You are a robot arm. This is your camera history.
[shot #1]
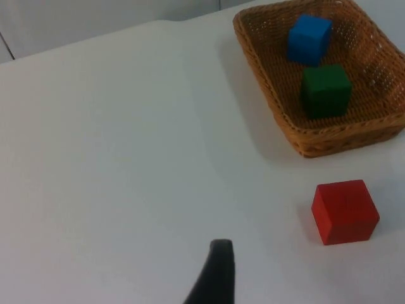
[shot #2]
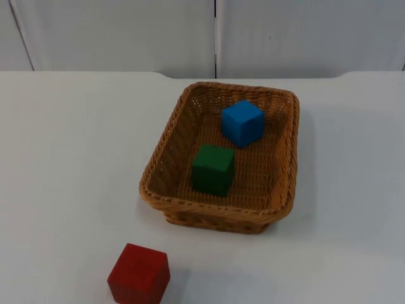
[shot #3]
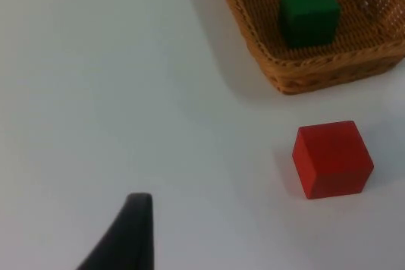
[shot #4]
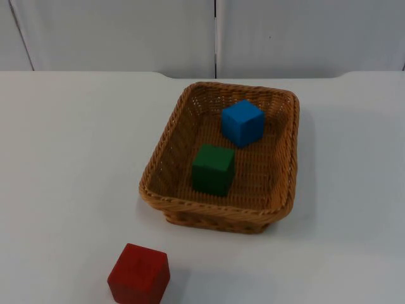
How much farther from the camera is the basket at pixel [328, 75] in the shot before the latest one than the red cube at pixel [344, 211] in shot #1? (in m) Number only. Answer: 0.08
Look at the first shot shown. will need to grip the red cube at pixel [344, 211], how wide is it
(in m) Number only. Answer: 0.07
